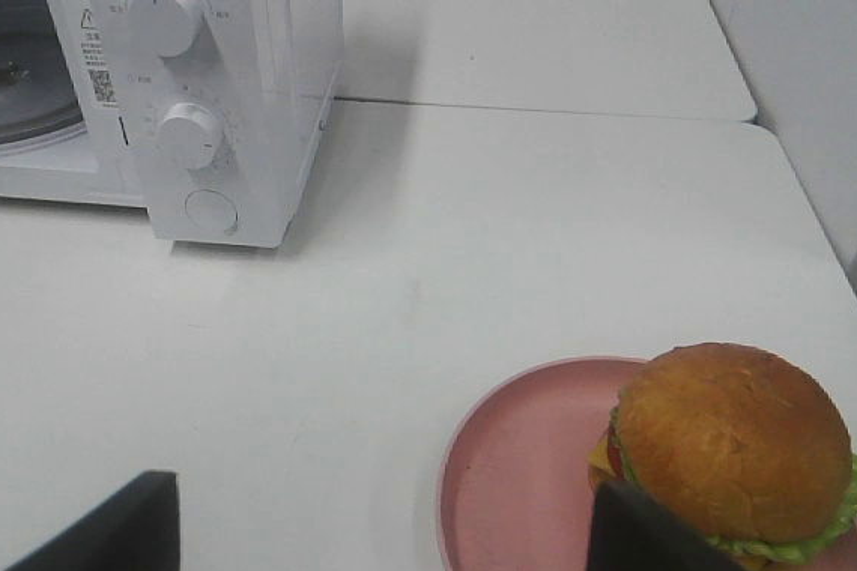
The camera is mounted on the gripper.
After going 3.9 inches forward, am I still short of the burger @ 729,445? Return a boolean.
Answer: true
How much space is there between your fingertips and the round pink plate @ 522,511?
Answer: 10.7 inches
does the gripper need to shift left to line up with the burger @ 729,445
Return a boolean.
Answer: false
